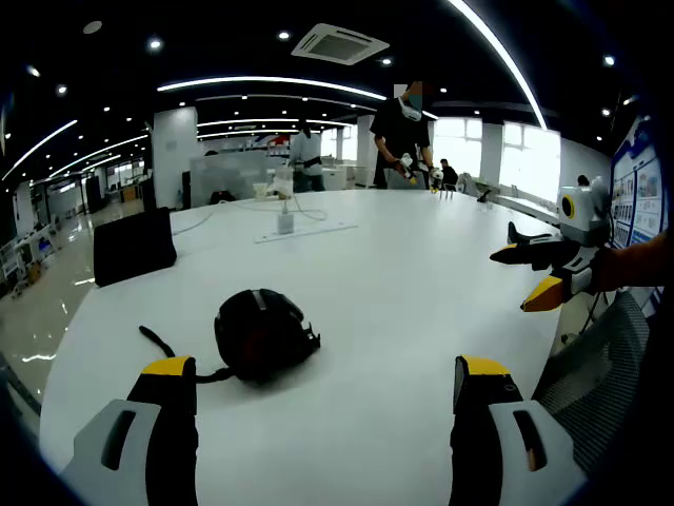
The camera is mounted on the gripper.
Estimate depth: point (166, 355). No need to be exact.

Point (166, 355) lies at roughly 8 in from the camera.

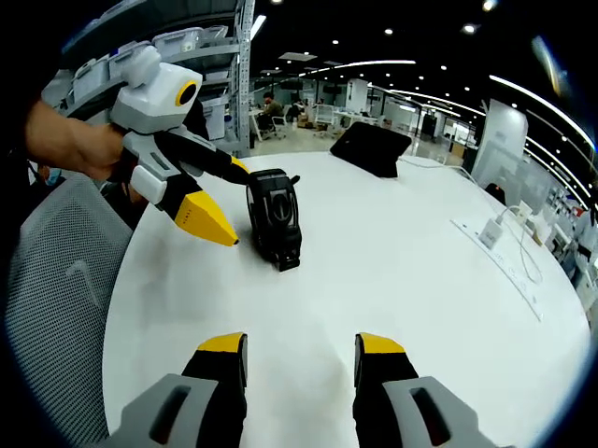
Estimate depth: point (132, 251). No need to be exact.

Point (132, 251) lies at roughly 9 in from the camera.

